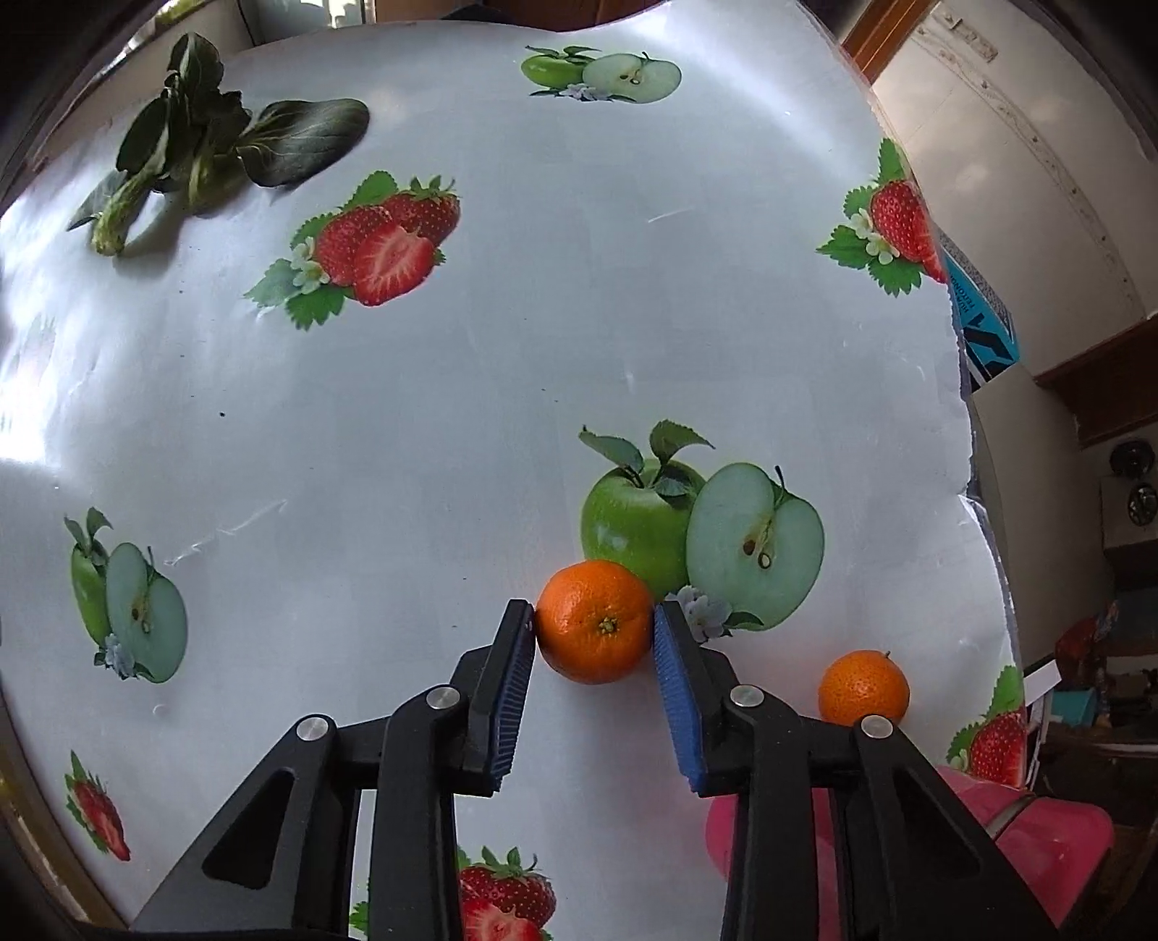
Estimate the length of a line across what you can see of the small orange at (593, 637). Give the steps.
Actual span ≈ 3.5 cm
Edge pixels: (593, 559), (593, 683)
Span in the image = 683 - 559 = 124 px
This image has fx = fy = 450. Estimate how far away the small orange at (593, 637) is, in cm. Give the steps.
Depth = focal length × actual span / span in the image = 450 × 3.5 / 124 = 12.7 cm
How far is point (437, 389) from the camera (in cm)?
14.0
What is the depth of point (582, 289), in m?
0.150
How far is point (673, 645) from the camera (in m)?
0.100
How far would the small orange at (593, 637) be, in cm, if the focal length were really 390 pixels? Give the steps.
Depth = focal length × actual span / span in the image = 390 × 3.5 / 124 = 11.0 cm
